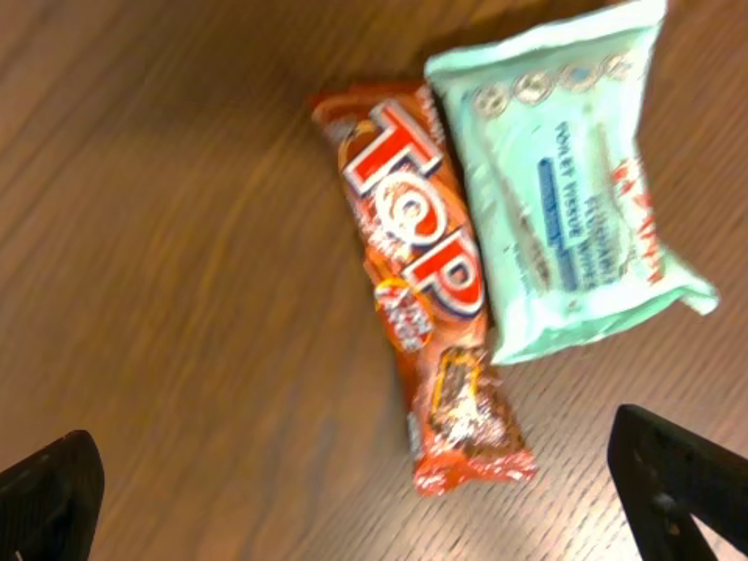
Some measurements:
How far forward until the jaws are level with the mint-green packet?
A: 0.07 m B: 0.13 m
B
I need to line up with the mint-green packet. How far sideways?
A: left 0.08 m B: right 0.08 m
B
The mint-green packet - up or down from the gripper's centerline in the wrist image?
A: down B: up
B
